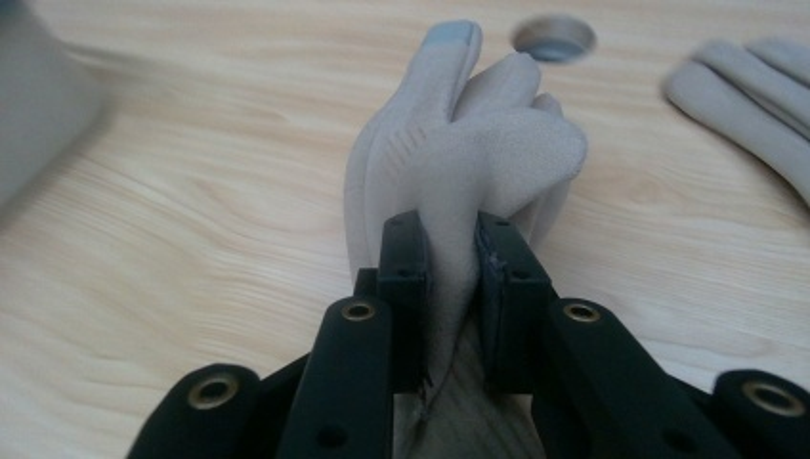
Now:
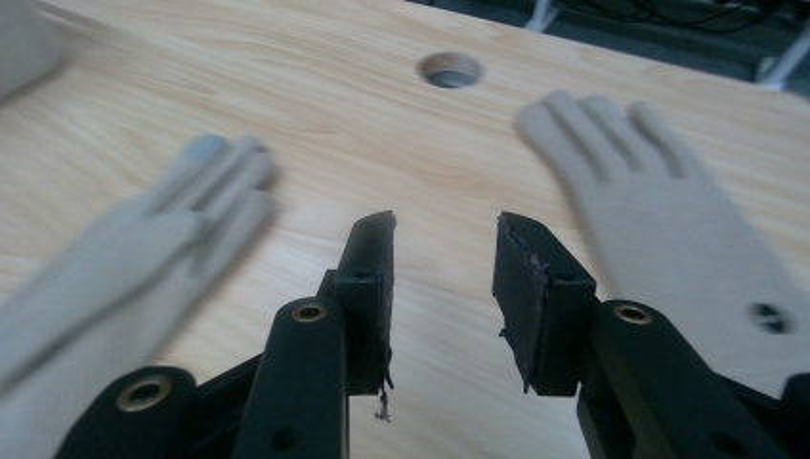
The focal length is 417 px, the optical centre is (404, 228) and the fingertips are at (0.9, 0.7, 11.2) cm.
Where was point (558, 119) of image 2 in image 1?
[728, 80]
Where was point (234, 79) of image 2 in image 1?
[299, 95]
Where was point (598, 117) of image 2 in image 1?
[787, 68]
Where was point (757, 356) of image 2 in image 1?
out of view
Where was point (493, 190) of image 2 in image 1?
[667, 190]
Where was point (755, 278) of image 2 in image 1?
out of view
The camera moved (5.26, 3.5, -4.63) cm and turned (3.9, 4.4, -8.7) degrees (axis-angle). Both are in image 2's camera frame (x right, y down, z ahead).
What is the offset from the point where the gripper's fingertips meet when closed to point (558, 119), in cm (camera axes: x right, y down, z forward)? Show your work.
Same point in image 1: (728, 80)
Lens distortion: small
Corrected for the turn = (728, 80) rotated by (-3.9, -4.4, 8.7) degrees = (690, 163)
Disparity in x = 690 - 558 = 132 px
Pixels from centre = 690 - 404 = 286 px
Depth = (focal length * move right - pixels from centre * move ahead) / disparity = (417 * 5.26 - 286 * (-4.63)) / 132 = (2193.42 - (-1324.18)) / 132 = 3517.6 / 132 = 26.6 cm
Right of the camera = (x - centre x) * depth / focal length = (558 - 404) * 26.6 / 417 = 9.8 cm
Down from the camera = (y - centre y) * depth / focal length = (119 - 228) * 26.6 / 417 = -7.0 cm
Offset = (right, down, depth) - fingertips = (9.8, -7.0, 26.6) - (0.9, 0.7, 11.2) = (8.9, -7.7, 15.4) cm
Would the fingertips close on that exact spot? no
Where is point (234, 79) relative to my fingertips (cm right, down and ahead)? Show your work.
Same point in image 1: (299, 95)
Lens distortion: small
Corrected for the turn = (299, 95) rotated by (-3.9, -4.4, 8.7) degrees = (286, 107)
Disparity in x = 286 - 234 = 52 px
Pixels from centre = 286 - 404 = -118 px
Depth = (focal length * move right - pixels from centre * move ahead) / disparity = (417 * 5.26 - (-118) * (-4.63)) / 52 = (2193.42 - 546.34) / 52 = 1647.08 / 52 = 31.7 cm
Right of the camera: about -13.1 cm
Down from the camera: about -11.5 cm
Offset = (right, down, depth) - fingertips = (-13.1, -11.5, 31.7) - (0.9, 0.7, 11.2) = (-14.0, -12.2, 20.5) cm
Would the fingertips close on that exact spot? no
